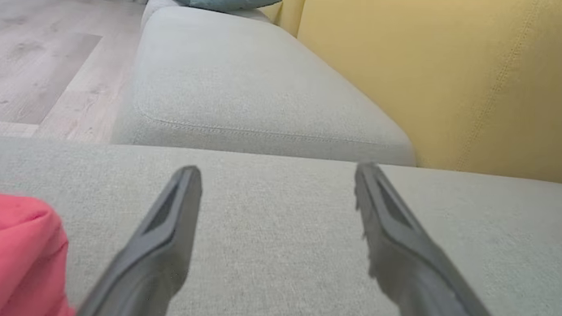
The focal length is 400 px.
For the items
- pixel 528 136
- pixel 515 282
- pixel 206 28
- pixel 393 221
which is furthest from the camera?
pixel 206 28

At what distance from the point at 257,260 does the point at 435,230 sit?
7.78 inches

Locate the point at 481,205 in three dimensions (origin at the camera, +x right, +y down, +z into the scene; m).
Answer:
(0.244, 0.058, 0.486)

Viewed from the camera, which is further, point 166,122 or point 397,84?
point 397,84

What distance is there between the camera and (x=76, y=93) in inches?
56.26

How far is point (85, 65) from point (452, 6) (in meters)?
1.526

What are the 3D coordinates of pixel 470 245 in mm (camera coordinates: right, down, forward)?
(187, 86, 394)

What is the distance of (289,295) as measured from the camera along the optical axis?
290mm

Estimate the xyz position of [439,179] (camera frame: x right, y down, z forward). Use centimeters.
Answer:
(21.9, 2.9, 55.2)

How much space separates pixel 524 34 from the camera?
65.7 cm

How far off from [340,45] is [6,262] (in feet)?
3.895

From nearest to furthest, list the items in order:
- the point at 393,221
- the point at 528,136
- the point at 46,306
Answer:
the point at 393,221 < the point at 46,306 < the point at 528,136

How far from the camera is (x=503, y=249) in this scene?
0.400 metres

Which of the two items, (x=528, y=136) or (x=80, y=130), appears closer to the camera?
(x=528, y=136)

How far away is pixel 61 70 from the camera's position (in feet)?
5.252

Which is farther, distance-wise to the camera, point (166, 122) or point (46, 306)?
point (166, 122)

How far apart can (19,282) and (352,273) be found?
23.2 centimetres

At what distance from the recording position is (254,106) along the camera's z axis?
2.312 feet

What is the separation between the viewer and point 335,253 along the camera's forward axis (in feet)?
1.118

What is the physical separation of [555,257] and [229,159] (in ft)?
1.200

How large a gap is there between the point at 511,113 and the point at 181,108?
57.6 cm

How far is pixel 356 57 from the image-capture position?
1135 millimetres

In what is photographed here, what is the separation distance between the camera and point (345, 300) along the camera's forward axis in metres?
0.297
